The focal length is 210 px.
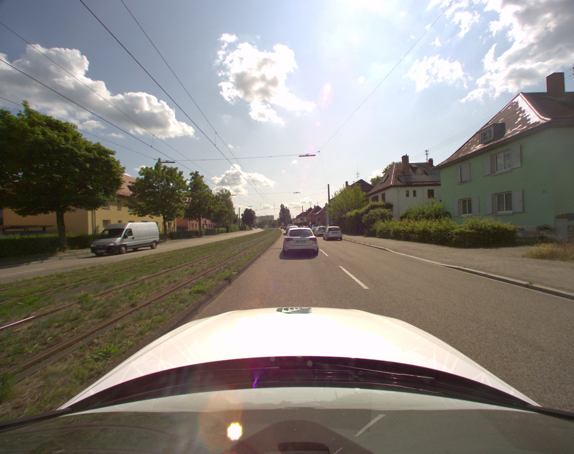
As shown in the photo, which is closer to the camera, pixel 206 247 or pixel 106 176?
pixel 206 247

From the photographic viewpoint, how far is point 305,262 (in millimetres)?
9161

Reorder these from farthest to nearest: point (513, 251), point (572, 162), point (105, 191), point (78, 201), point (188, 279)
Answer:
point (105, 191) > point (78, 201) > point (572, 162) > point (513, 251) > point (188, 279)

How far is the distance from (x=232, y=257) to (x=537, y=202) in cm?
1864

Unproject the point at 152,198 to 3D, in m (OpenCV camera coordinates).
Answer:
(-17.89, -3.47, 27.80)

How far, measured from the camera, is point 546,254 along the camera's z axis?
812 centimetres

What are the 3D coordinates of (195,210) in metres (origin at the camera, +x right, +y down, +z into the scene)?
(-19.12, -3.09, 42.81)

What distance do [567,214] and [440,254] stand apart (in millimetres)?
9334

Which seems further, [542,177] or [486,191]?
[486,191]

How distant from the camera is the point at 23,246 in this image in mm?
15982

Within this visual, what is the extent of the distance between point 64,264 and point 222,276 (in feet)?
39.8

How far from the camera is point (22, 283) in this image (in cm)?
608

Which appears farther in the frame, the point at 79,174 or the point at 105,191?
the point at 105,191

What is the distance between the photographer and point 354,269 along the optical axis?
24.7 feet

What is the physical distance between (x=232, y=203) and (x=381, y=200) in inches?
2200

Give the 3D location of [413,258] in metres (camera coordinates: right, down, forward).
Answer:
(5.60, 1.46, 9.84)

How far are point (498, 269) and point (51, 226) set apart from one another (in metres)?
37.8

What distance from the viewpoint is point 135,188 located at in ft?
93.5

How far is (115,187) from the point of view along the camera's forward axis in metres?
19.3

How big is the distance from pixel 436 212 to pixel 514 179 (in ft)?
23.2

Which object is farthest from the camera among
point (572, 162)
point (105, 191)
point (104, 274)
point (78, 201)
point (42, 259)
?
point (105, 191)

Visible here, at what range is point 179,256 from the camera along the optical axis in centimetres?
1077

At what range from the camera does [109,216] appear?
94.1 ft
